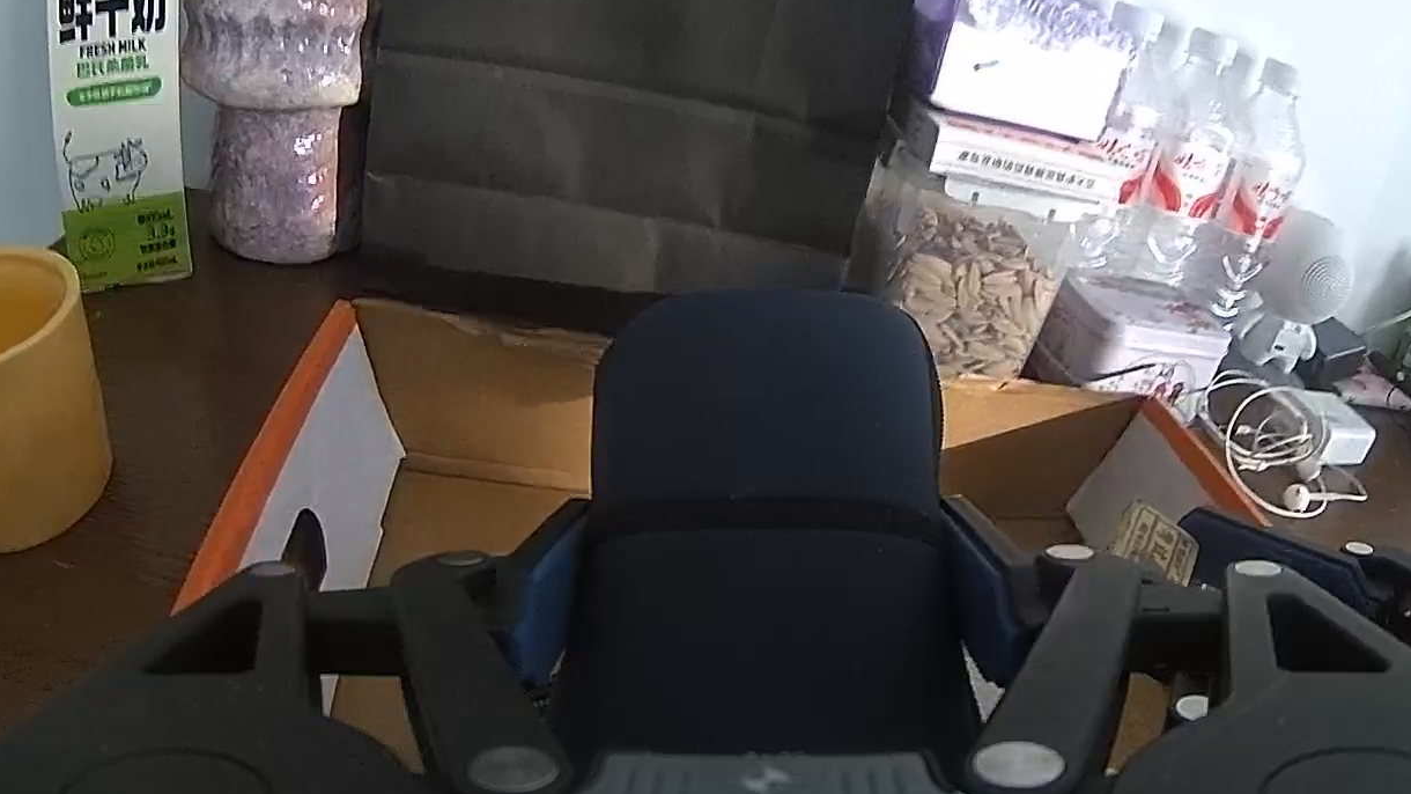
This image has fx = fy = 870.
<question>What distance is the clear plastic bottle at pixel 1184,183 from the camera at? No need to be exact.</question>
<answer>about 50 cm</answer>
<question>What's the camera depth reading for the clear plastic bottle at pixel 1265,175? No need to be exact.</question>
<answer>about 51 cm</answer>
